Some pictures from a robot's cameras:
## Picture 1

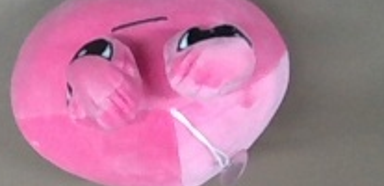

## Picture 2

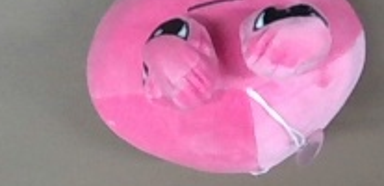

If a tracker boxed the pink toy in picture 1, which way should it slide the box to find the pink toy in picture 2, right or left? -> Right.
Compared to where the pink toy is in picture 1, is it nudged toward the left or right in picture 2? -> Right.
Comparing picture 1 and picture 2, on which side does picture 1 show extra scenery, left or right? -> Right.
